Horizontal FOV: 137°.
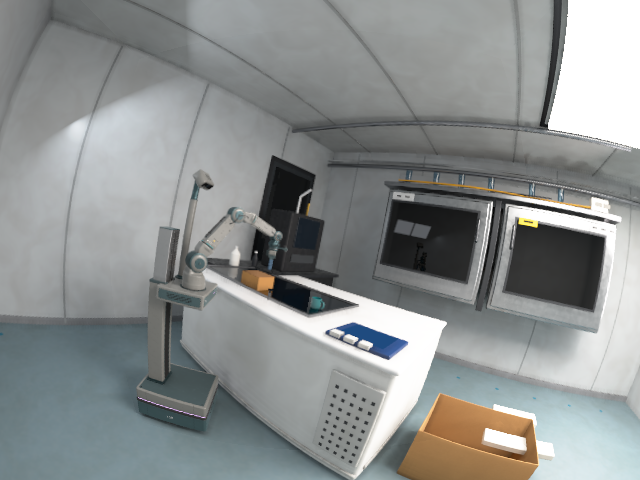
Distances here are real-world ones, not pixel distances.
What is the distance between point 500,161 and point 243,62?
11.680 feet

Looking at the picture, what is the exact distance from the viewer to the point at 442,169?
11.635 ft

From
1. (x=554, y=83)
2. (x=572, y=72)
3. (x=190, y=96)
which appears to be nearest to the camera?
(x=572, y=72)

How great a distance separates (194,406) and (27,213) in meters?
2.311

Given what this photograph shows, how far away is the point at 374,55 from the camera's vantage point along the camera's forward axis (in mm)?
1850

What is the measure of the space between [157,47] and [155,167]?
1325 millimetres

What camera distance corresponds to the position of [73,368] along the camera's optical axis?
1311 mm

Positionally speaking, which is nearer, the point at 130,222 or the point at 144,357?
the point at 144,357

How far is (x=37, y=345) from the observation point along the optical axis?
1.262m

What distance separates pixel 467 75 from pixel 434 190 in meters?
1.669

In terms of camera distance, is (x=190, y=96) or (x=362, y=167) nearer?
(x=190, y=96)

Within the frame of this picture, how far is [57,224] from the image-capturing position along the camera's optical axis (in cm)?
167.7

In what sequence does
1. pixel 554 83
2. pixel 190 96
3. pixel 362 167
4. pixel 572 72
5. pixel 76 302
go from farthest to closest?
pixel 362 167, pixel 190 96, pixel 76 302, pixel 554 83, pixel 572 72

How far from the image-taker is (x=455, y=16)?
3.764 feet

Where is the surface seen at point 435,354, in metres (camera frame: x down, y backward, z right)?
(1.667, -3.407, 1.681)

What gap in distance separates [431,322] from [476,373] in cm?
184.7

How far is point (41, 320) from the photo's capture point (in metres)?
1.548

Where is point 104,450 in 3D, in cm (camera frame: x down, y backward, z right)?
(119.1, -81.4, -121.9)

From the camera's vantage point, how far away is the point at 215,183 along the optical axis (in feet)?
10.200

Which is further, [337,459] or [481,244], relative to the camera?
[481,244]

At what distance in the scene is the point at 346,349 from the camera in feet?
4.158

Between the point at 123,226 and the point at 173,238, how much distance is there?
1482 mm

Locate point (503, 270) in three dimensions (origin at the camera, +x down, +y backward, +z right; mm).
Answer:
(352, -2574, 2116)
